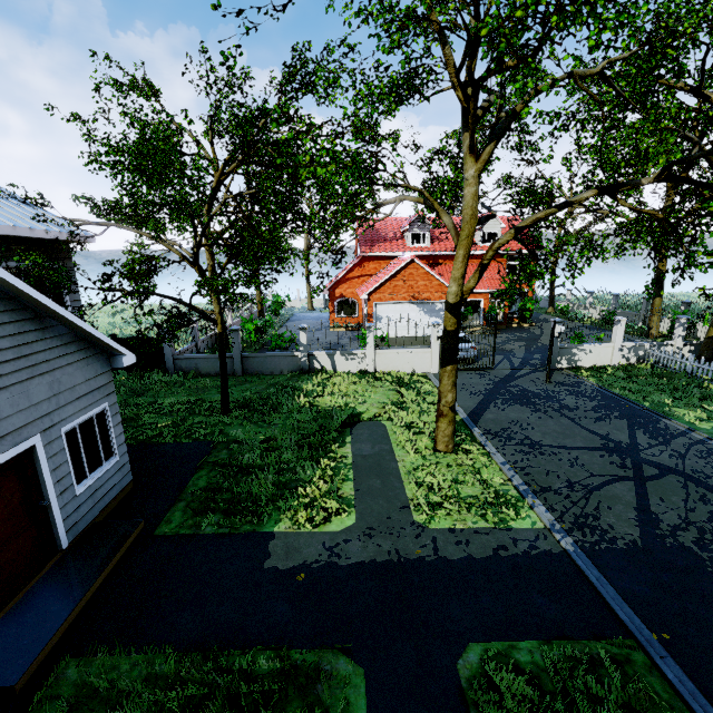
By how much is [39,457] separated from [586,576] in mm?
9664

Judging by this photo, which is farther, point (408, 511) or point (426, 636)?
point (408, 511)

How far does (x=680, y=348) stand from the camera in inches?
733

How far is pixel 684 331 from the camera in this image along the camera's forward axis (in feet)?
60.3

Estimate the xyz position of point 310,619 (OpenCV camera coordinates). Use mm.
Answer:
(-707, 4027, 5449)

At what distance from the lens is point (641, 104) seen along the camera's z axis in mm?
12523

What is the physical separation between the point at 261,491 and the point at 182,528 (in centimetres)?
179

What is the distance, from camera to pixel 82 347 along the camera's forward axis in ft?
23.4

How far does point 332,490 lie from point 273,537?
1.91 meters

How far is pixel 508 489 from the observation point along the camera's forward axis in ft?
28.8

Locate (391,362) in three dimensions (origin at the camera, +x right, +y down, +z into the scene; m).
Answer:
(1.79, 0.31, 18.14)

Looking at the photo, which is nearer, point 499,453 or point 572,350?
point 499,453

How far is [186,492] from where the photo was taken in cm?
845

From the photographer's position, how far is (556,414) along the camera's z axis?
1295 centimetres

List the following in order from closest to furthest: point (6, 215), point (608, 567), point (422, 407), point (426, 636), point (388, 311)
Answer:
point (426, 636)
point (608, 567)
point (6, 215)
point (422, 407)
point (388, 311)

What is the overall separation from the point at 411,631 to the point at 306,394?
9.65m

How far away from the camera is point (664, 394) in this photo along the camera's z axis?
14.7 metres

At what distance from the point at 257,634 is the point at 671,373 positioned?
2044cm

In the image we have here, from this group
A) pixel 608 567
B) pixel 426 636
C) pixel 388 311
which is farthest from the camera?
pixel 388 311

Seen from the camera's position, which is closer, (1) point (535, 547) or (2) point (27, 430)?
(2) point (27, 430)

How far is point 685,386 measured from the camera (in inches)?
579

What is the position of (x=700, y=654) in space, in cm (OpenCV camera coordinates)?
(486, 422, 504)

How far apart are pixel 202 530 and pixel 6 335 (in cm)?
480
